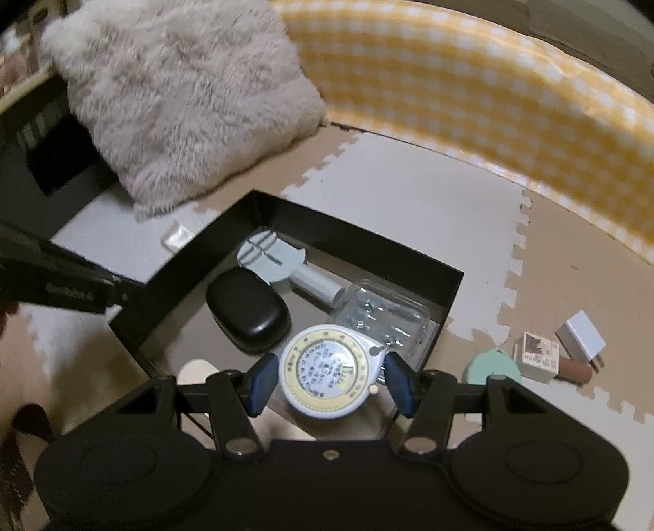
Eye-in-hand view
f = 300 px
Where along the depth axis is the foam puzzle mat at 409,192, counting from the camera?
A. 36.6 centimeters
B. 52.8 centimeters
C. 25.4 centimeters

A.

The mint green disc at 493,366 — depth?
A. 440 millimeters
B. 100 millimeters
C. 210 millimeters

C.

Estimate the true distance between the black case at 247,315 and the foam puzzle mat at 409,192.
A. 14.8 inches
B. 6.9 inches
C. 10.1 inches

C.

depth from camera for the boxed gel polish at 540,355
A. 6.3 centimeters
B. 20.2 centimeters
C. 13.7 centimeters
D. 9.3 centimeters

B.

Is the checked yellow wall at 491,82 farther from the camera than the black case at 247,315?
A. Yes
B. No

A.

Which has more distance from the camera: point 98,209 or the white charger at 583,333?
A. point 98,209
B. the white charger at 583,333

A.

